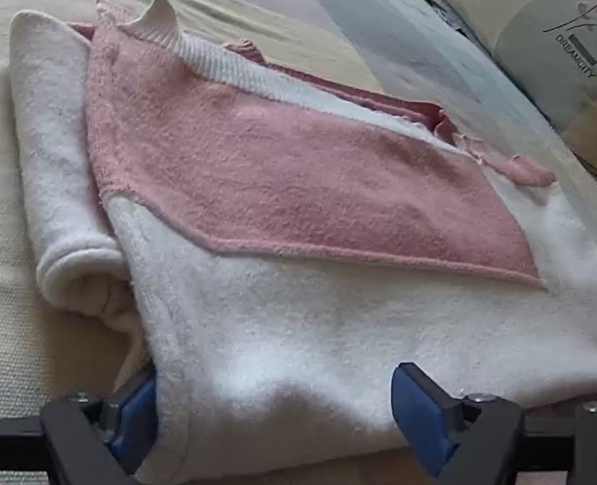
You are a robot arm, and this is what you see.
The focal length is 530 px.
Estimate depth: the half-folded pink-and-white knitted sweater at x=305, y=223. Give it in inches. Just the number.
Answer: 8.6
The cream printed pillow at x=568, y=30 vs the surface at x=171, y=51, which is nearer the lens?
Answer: surface at x=171, y=51
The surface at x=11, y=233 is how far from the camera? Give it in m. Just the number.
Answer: 0.158
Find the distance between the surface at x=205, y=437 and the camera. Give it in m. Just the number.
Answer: 0.129
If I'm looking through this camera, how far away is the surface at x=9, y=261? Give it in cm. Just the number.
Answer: 15.2
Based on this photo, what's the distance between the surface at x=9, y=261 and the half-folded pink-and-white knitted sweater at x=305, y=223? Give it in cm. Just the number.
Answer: 11.7
